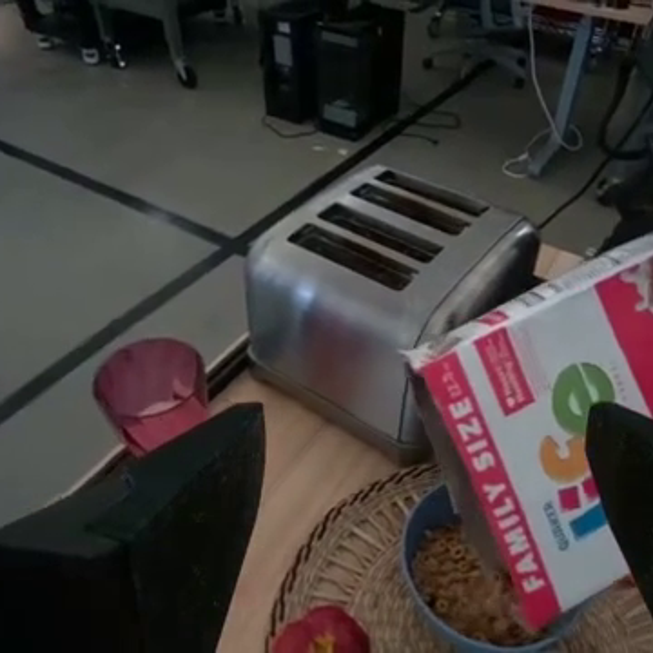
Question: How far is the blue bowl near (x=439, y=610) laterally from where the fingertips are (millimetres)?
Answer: Right by 33 mm.

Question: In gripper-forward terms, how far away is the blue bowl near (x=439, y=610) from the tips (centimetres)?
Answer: Approximately 26.9 cm.

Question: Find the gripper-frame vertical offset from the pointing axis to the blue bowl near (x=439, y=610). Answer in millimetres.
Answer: Down by 315 mm.

